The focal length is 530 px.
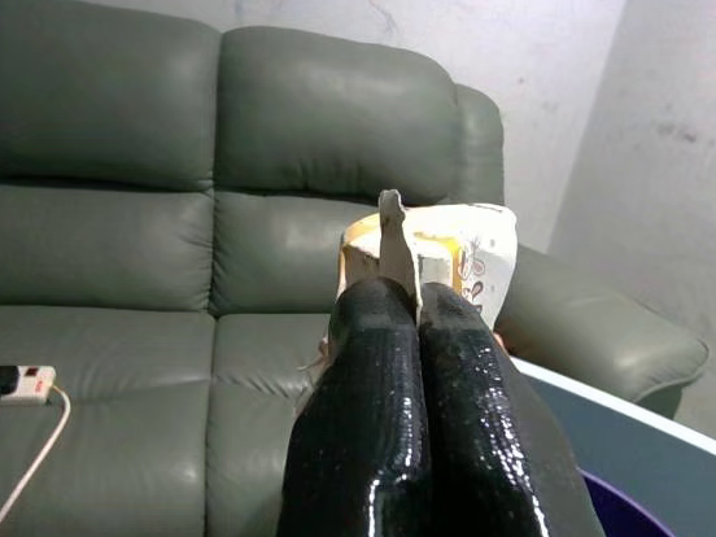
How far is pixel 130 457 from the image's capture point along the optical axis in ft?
2.153

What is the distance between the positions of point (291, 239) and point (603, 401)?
667 millimetres

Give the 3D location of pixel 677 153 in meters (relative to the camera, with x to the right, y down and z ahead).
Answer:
(0.760, -0.273, 1.225)

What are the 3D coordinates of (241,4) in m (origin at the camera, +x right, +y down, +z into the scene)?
(-0.263, -0.598, 1.185)

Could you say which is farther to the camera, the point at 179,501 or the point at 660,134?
the point at 660,134

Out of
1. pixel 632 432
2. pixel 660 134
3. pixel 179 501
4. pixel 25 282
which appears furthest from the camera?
pixel 660 134

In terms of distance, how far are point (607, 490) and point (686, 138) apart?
40.77 inches

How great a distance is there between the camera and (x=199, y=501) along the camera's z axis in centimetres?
64.5

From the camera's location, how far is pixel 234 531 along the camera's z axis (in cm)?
64.8

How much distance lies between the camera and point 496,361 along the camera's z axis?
6.7cm

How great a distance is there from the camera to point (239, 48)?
1.025 m

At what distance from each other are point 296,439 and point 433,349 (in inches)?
0.85

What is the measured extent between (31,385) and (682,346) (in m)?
0.990

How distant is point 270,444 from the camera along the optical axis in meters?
0.710

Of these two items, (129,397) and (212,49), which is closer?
(129,397)

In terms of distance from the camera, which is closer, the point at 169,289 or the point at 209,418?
the point at 209,418

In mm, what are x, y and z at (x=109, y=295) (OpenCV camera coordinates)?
(-447, 48, 953)

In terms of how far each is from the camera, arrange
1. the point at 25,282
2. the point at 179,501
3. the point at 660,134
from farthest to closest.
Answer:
the point at 660,134, the point at 25,282, the point at 179,501

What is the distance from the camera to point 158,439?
68.9 cm

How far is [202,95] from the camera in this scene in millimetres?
997

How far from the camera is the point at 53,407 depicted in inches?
27.90

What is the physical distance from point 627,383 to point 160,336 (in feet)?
2.501

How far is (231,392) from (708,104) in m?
1.185
